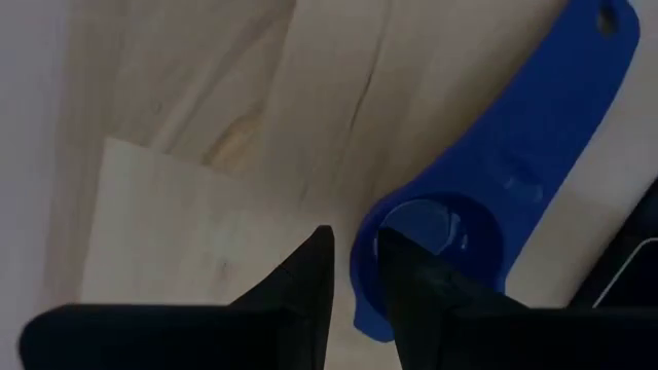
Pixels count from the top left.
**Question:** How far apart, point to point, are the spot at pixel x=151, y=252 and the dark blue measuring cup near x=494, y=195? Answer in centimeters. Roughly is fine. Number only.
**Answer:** 12

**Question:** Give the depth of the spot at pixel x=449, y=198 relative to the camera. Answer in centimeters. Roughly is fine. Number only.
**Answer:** 11

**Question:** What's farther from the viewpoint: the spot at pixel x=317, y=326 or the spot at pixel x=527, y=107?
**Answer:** spot at pixel x=527, y=107

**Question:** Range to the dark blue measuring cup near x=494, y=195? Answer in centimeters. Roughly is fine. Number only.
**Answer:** 11

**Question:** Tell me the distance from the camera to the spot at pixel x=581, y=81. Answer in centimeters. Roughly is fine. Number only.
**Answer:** 10

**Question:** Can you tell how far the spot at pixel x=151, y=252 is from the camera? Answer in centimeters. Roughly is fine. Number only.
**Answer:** 13

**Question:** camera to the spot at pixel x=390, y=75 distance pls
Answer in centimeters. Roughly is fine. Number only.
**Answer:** 11

